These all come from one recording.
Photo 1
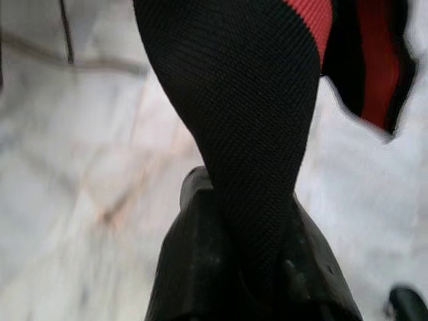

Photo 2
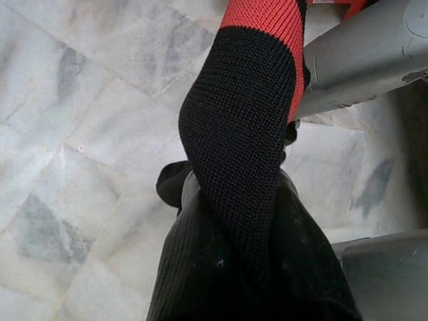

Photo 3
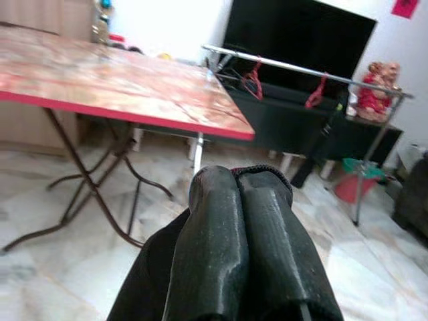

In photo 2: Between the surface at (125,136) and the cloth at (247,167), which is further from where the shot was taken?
surface at (125,136)
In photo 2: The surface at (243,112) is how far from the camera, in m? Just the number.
0.061
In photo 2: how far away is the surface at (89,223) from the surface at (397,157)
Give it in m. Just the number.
1.007
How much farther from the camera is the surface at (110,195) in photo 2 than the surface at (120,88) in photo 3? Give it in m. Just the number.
0.119
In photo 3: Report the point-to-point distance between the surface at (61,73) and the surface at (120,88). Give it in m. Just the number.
0.159
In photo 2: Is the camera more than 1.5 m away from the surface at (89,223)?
No
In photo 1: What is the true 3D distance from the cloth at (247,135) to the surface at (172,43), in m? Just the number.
0.026
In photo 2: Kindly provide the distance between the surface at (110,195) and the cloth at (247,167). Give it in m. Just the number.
0.802
